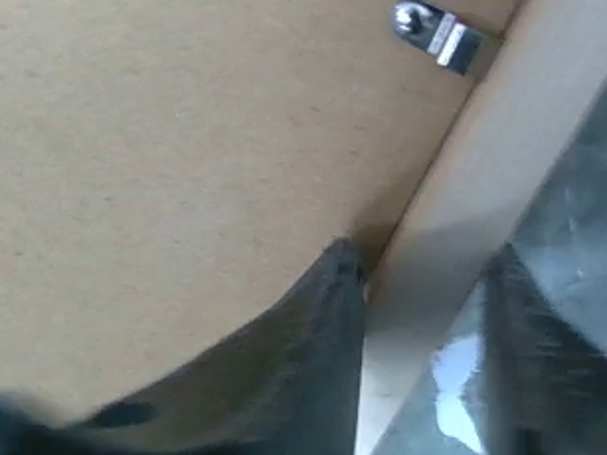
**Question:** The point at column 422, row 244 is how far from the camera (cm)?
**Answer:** around 13.9 cm

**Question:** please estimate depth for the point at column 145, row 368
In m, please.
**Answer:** around 0.175 m

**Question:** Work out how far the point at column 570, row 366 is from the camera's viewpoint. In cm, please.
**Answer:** around 8.7 cm

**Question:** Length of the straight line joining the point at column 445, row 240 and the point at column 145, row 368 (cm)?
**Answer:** around 6.9 cm

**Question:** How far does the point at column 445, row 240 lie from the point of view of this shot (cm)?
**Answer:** around 13.8 cm

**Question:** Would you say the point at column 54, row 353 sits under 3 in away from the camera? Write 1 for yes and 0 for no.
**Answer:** 0

